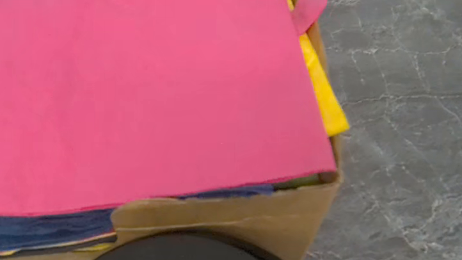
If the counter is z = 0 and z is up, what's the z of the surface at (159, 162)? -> It's 51 millimeters up.
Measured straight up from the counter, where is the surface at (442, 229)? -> Its height is 0 millimeters.
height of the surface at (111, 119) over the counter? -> Its height is 50 millimeters.
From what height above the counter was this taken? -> The camera is at 152 millimeters.
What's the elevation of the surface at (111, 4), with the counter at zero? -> It's 50 millimeters up.
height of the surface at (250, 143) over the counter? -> Its height is 55 millimeters.
